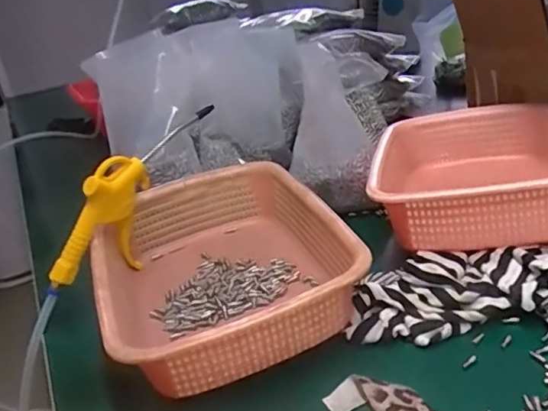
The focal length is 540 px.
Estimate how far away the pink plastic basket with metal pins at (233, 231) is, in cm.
53.0
